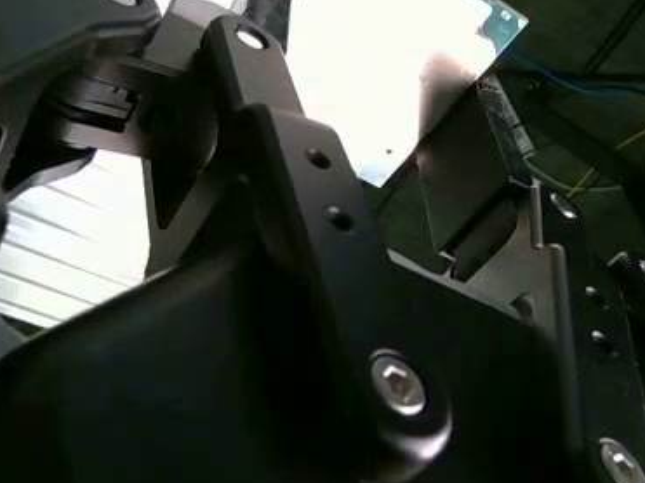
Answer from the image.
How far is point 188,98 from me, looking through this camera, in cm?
10.8 centimeters
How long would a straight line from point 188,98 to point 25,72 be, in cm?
2.9 centimeters
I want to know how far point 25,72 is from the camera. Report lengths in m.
0.083 meters
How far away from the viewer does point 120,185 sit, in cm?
52.4 centimeters
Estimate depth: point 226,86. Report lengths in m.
0.099 meters
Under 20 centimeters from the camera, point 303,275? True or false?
true
